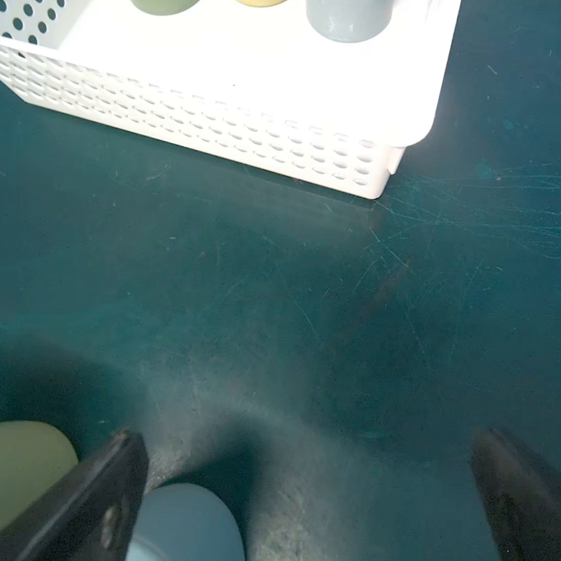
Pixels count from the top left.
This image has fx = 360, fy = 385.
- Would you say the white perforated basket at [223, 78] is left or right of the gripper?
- Left.
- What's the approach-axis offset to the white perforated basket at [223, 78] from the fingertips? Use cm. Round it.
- 28cm.
